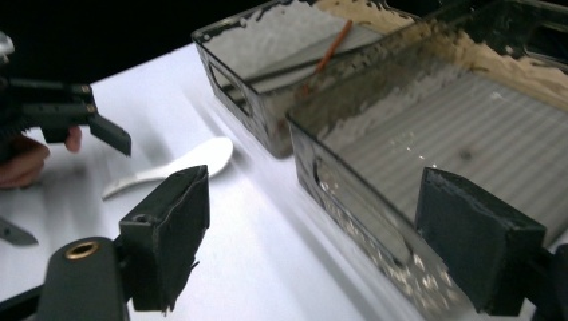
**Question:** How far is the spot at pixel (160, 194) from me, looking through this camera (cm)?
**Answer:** 7.4

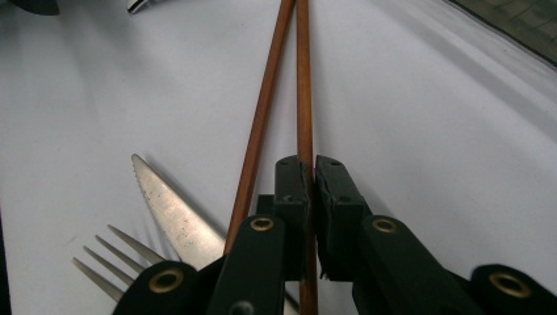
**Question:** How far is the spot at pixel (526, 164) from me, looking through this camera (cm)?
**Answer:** 11.6

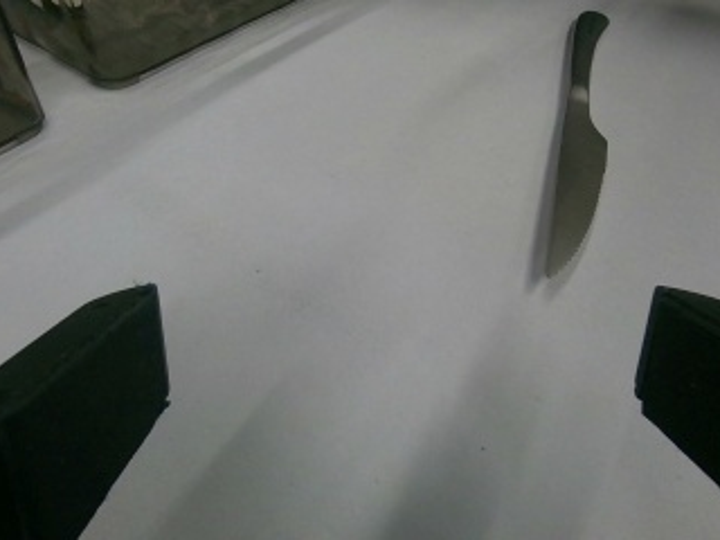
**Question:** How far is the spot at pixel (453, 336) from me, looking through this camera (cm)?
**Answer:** 14.7

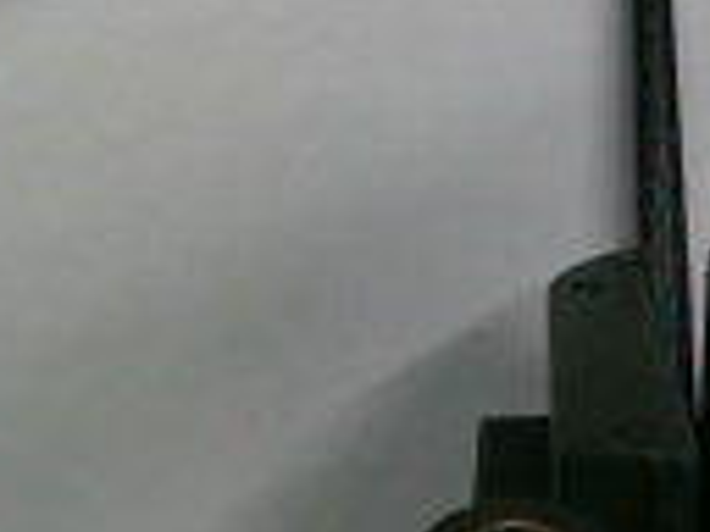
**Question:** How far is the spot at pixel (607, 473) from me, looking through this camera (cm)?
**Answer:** 7.6

